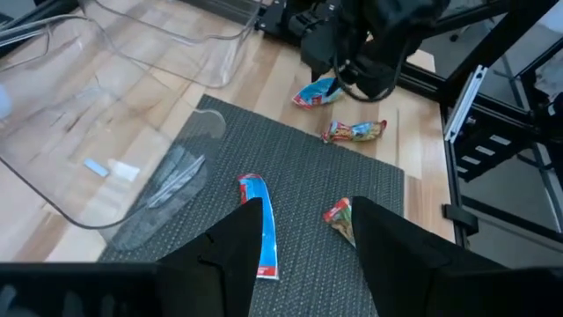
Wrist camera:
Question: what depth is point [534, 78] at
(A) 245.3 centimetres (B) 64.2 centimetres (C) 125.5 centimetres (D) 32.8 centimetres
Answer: (A)

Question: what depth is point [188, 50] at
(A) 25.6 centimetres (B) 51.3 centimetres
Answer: (B)

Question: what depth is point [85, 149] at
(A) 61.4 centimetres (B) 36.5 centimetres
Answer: (B)

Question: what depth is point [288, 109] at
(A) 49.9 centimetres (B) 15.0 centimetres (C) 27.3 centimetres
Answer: (A)

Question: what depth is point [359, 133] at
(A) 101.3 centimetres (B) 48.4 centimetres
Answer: (B)

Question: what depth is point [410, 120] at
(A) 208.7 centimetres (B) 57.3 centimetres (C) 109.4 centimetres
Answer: (B)

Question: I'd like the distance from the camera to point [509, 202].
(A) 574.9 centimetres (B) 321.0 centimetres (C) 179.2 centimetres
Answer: (C)

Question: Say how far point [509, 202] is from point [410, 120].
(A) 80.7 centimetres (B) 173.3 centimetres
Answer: (B)

